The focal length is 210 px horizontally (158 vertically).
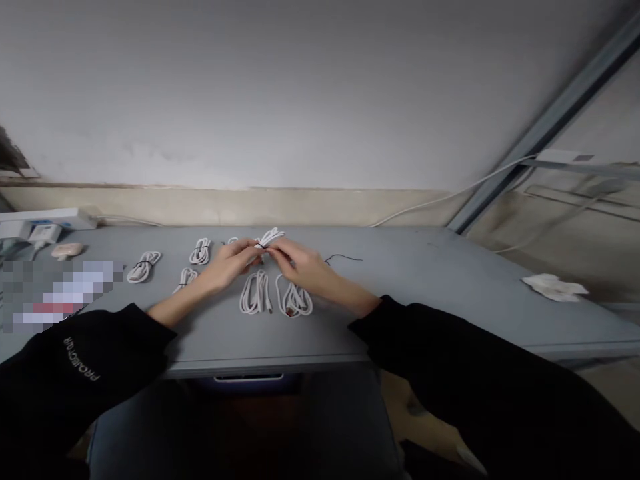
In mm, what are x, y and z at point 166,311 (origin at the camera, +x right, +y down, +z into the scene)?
(-163, 103, 192)

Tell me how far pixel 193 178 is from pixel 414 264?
0.521 meters

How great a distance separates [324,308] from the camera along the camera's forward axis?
1.072 feet

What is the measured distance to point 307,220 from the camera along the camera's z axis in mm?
574

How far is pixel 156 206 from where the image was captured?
415 millimetres

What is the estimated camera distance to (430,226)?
0.703 m

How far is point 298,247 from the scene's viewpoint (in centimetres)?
27.1

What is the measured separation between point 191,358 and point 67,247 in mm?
375

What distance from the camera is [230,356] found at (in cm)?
22.3

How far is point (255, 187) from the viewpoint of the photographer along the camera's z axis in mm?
469

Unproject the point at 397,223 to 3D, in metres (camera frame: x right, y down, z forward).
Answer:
(0.205, -0.060, 0.673)

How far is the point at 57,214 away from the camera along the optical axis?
31.0 centimetres

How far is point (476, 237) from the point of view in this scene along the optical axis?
2.441ft

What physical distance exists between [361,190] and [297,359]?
0.482 metres

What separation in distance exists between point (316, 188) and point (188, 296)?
428mm

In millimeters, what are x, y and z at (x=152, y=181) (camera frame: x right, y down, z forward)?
(-365, -175, 387)
